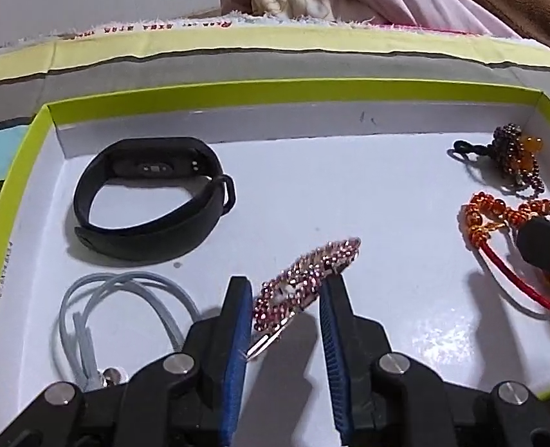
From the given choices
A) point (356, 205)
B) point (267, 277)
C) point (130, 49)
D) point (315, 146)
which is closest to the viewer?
point (267, 277)

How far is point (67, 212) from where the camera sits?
158mm

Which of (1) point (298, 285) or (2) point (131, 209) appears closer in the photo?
(1) point (298, 285)

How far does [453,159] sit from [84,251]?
0.599 feet

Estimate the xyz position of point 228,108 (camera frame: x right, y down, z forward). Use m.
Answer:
(-0.022, -0.052, 0.175)

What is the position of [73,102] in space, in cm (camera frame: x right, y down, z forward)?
(-9.3, -5.3, 15.8)

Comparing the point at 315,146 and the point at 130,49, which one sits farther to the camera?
the point at 130,49

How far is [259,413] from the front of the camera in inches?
4.62

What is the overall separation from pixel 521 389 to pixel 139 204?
15.3cm

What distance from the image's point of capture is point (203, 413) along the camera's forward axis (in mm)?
71

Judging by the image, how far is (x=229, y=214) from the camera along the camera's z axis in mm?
163

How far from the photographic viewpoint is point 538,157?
19.7 centimetres

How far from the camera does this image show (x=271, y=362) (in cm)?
12.8

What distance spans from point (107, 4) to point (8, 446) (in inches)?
47.18

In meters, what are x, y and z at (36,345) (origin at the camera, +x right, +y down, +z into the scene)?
(-0.087, 0.047, 0.122)

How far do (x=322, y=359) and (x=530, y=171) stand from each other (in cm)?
14.6

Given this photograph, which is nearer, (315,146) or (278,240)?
(278,240)

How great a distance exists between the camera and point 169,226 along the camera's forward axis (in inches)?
5.47

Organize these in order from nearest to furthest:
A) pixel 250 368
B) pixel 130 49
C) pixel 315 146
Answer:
pixel 250 368 → pixel 315 146 → pixel 130 49

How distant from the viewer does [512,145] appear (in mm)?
173

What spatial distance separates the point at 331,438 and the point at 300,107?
0.14 m

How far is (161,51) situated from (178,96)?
0.316 feet

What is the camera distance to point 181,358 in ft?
0.27
